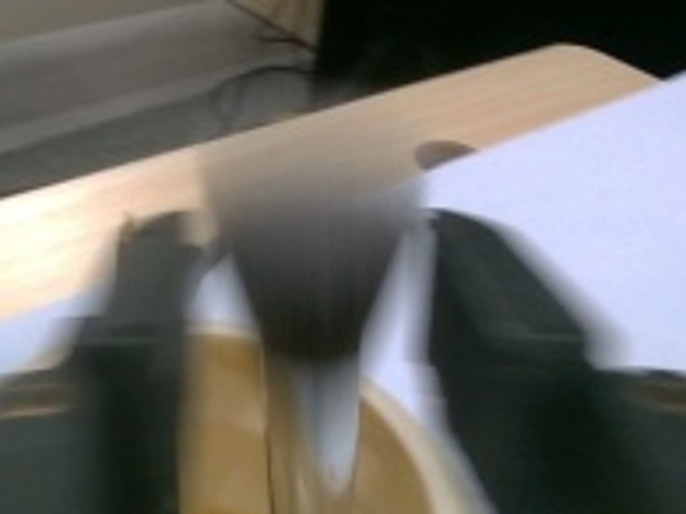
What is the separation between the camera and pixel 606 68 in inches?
24.35

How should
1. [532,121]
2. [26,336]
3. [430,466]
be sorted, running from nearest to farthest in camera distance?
[430,466] < [26,336] < [532,121]

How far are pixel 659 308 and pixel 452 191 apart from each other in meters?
0.109

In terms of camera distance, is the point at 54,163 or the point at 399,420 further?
the point at 54,163

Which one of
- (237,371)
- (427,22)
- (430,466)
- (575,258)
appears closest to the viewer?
(430,466)

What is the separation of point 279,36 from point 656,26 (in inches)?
43.36

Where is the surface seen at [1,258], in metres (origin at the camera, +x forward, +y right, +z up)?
(0.329, -0.155, -0.001)

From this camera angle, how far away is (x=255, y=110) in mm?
1837

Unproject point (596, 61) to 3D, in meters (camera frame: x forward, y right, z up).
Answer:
(0.628, 0.197, 0.155)

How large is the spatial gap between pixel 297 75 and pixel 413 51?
0.542 m

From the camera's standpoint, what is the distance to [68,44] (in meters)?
1.615

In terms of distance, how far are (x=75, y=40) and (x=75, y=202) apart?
1.416 meters

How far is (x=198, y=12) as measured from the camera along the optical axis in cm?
188.6

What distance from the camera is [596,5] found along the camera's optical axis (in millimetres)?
1235

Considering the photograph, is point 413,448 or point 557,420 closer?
point 557,420

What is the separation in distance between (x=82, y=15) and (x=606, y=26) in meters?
0.953

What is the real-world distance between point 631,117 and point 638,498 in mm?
482

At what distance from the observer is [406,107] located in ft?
1.689

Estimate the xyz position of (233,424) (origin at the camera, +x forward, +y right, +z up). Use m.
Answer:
(0.171, -0.025, -0.037)

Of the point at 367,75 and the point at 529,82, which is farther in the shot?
the point at 367,75

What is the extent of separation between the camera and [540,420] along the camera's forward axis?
0.079 metres

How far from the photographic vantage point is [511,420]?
7.9cm

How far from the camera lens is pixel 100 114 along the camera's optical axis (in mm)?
1696
